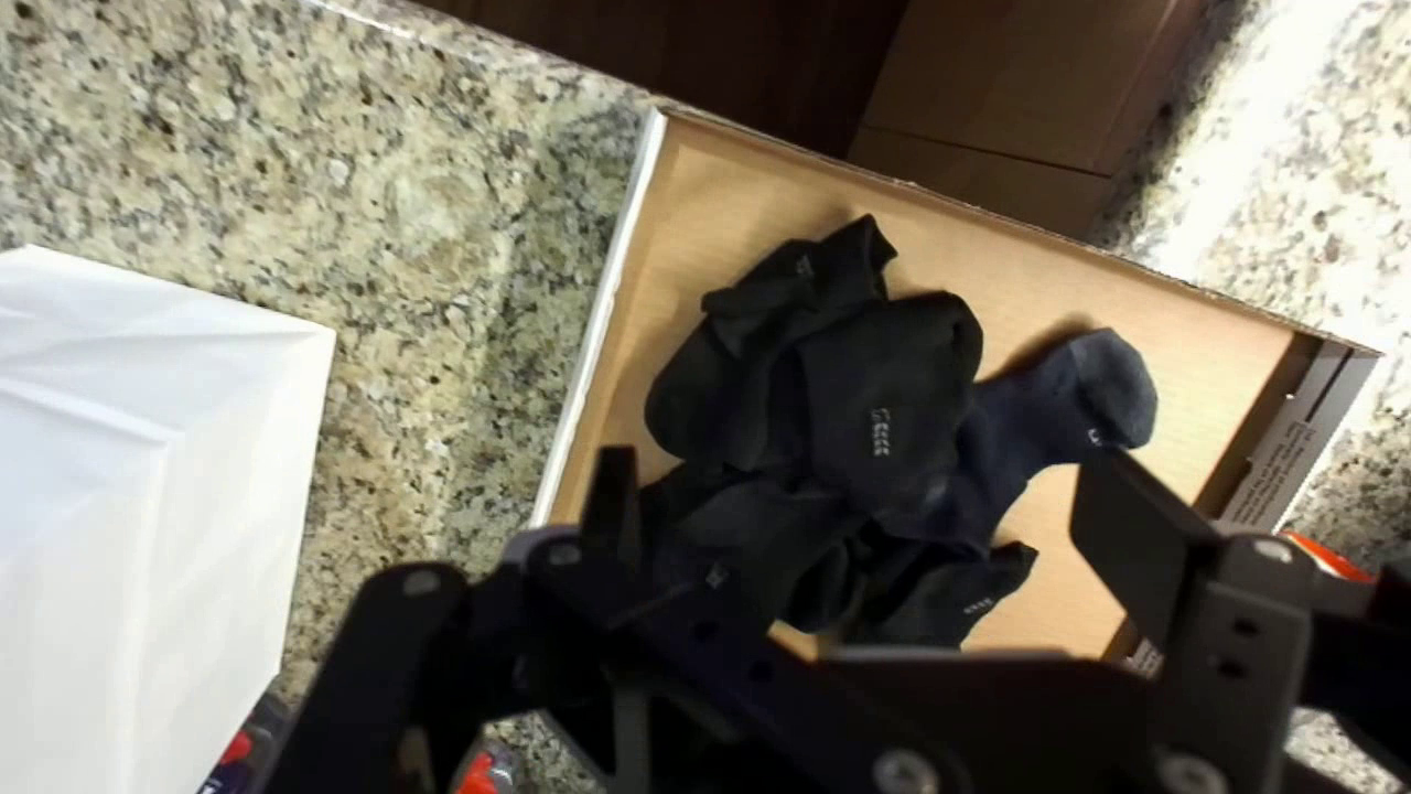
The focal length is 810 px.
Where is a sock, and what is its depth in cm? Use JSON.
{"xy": [1065, 409], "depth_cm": 45.5}
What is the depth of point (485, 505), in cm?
46.7
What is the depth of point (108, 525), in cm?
26.5
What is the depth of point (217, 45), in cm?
37.0
